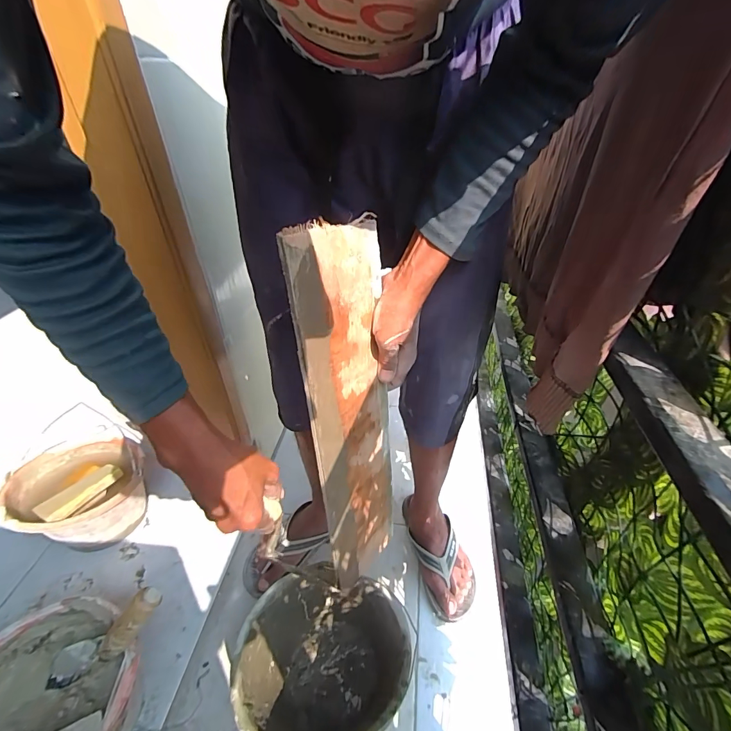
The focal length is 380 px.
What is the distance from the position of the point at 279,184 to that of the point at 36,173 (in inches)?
9.45

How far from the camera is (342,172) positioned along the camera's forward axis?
1.528 feet

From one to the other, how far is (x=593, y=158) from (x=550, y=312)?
149 millimetres

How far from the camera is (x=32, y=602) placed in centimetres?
75.8

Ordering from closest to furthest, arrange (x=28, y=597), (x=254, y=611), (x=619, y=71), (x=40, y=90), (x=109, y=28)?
(x=40, y=90) < (x=619, y=71) < (x=109, y=28) < (x=254, y=611) < (x=28, y=597)

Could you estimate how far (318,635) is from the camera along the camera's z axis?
681 mm

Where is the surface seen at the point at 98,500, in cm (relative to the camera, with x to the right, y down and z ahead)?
(-53.3, 27.6, 79.8)

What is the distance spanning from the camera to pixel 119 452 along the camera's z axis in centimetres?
90.0

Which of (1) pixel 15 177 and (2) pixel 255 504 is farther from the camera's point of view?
(2) pixel 255 504

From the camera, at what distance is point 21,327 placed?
1.508 metres

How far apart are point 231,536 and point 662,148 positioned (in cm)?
93.3

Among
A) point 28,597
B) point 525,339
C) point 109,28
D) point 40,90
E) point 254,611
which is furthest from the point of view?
point 28,597

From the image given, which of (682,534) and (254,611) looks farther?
(254,611)

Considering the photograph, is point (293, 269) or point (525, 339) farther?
point (525, 339)

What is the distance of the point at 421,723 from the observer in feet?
1.895

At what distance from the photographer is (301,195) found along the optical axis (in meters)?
0.466

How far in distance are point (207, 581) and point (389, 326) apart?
0.695 metres

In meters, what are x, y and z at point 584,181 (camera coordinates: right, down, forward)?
(0.219, -0.181, 0.374)

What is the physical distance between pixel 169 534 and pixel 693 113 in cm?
104.8

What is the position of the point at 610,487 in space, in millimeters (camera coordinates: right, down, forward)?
(257, 128, 373)

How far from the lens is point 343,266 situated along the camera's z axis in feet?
1.230

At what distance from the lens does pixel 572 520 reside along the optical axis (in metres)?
0.414

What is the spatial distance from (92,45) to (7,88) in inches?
11.24
